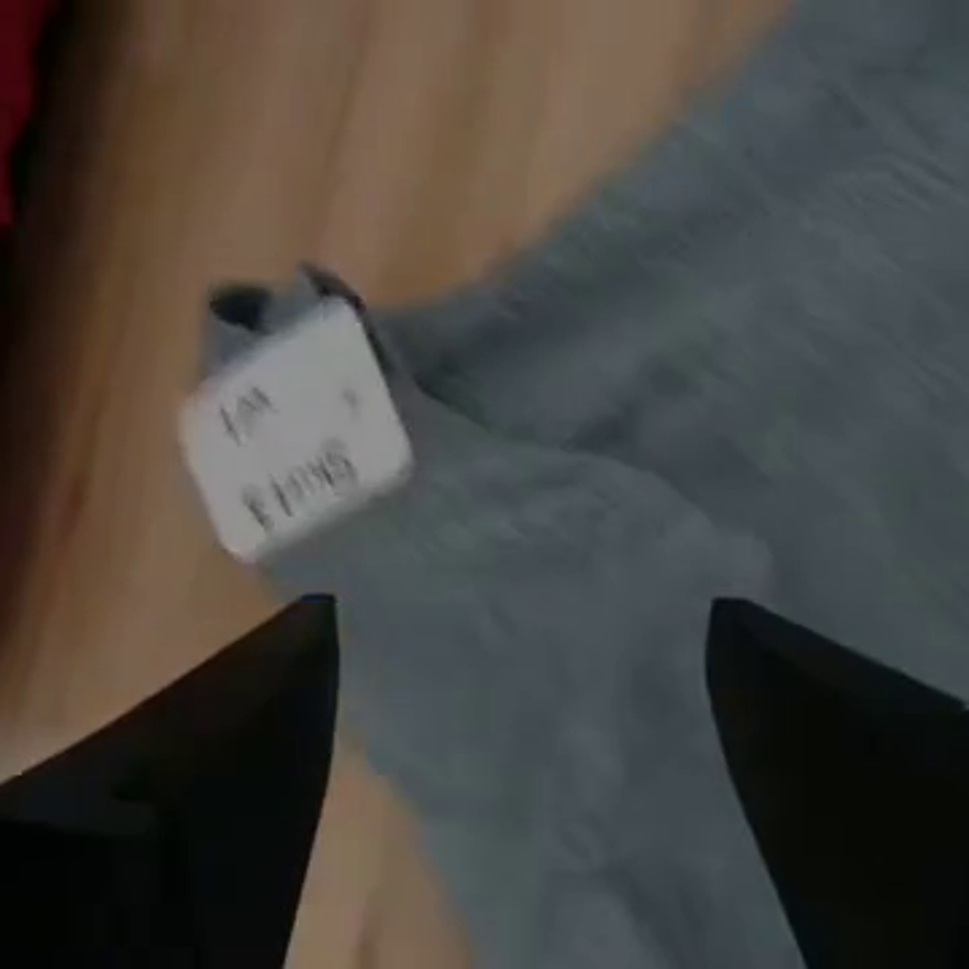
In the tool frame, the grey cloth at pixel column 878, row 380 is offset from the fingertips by 7.6 cm right, 1.6 cm up and 8.1 cm forward.
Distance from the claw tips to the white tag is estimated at 13.3 cm.
